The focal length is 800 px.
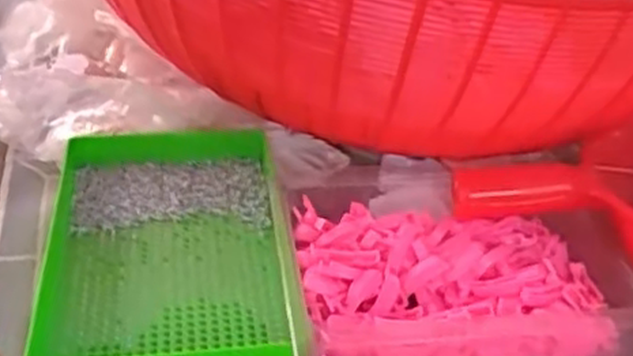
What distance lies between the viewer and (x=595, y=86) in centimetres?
47.8

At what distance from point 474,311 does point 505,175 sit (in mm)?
89

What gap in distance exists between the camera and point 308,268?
1.556 feet

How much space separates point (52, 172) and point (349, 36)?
0.30 metres

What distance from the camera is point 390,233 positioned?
0.52 meters

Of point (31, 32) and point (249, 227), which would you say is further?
point (31, 32)

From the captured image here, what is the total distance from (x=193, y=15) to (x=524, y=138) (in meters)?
0.23

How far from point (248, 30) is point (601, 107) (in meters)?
0.23

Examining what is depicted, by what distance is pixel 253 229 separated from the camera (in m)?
0.56

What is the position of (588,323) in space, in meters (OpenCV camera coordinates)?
(0.155, 0.083, 0.450)

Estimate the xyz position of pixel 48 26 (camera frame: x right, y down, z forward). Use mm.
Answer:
(-253, -142, 765)

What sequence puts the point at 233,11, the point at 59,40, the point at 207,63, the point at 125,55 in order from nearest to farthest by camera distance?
the point at 233,11
the point at 207,63
the point at 125,55
the point at 59,40

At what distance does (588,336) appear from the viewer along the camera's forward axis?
0.45m

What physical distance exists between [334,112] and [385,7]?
0.12 m

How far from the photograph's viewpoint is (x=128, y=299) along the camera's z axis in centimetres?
49.6

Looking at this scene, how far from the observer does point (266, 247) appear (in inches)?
21.25

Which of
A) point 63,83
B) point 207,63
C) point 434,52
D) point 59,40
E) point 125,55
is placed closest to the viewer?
point 434,52

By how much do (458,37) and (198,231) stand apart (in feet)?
0.76

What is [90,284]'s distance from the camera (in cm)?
51.0

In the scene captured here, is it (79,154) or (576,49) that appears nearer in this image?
(576,49)

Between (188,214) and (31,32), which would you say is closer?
(188,214)

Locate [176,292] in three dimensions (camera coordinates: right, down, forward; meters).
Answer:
(-0.087, 0.071, 0.500)

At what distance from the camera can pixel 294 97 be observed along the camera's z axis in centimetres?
53.3
